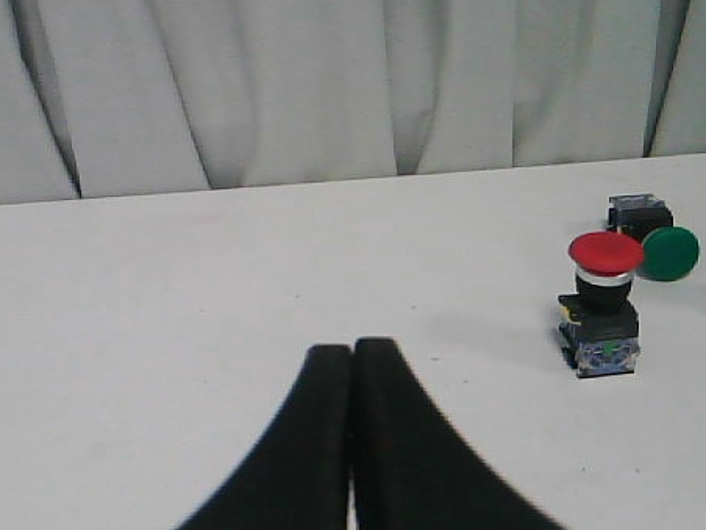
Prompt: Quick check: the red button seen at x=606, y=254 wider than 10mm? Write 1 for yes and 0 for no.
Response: 1

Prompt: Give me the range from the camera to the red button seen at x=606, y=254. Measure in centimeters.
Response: ~41cm

